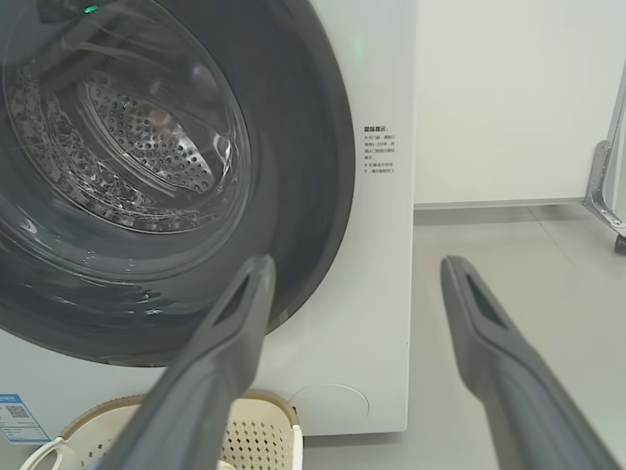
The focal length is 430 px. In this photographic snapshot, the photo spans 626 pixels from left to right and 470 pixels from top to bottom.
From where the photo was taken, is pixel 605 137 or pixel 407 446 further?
pixel 605 137

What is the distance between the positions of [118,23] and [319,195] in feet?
0.704

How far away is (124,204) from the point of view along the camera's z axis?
0.477m

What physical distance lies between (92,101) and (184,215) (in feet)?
0.442

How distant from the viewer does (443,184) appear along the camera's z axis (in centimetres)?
107.3

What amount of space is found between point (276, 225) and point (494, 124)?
2.603ft

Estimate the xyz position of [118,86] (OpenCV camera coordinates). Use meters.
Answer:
(-0.178, -0.136, 0.411)

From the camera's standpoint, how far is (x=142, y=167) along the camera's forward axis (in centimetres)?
45.9

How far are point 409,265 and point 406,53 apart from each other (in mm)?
205

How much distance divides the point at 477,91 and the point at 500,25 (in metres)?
0.135

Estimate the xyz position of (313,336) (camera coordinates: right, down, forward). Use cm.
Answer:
(-0.1, 11.8, 49.8)

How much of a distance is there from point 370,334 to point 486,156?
2.347 feet

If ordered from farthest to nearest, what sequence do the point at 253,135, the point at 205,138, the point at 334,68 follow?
the point at 205,138 → the point at 253,135 → the point at 334,68

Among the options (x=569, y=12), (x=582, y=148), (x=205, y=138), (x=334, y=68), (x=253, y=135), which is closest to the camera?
(x=334, y=68)

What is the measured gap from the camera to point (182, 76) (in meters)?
0.391

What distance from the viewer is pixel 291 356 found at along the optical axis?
0.514 meters

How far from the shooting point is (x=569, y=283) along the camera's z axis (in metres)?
0.903

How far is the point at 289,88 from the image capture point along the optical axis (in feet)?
1.107

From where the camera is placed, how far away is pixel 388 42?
1.156ft

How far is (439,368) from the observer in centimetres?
72.2

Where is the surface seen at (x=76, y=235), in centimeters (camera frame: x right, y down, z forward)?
(-25.8, 0.0, 48.2)

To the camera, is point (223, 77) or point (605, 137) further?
point (605, 137)

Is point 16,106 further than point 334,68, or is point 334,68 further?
point 16,106
